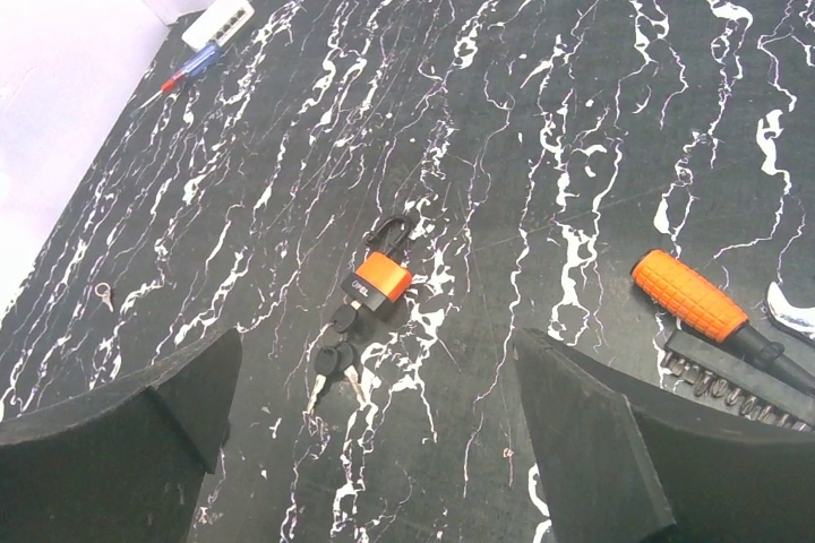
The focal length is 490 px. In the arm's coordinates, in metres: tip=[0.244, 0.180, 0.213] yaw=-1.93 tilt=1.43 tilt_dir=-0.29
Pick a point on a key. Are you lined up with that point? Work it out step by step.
Key: pixel (327, 356)
Where the gripper would land if lowered vertically: (520, 454)
Gap right in the image: about -0.135 m
Gap up in the image: about 0.085 m
Image right, in the arm's axes = (cos(yaw), sin(yaw)) = (cos(-1.93), sin(-1.93)) = (-0.352, -0.936)
Image up, in the arm's axes = (-sin(yaw), cos(yaw)) = (0.936, -0.352)
Move = gap right * image right + gap up * image up = -0.135 * (-0.352, -0.936) + 0.085 * (0.936, -0.352) = (0.127, 0.096) m
New position = tip + move = (0.244, 0.180) + (0.127, 0.096) = (0.371, 0.276) m
Length of the move = sqrt(0.127^2 + 0.096^2) = 0.159 m
Lined up (within 0.02 m)? 0.159 >= 0.02, so no
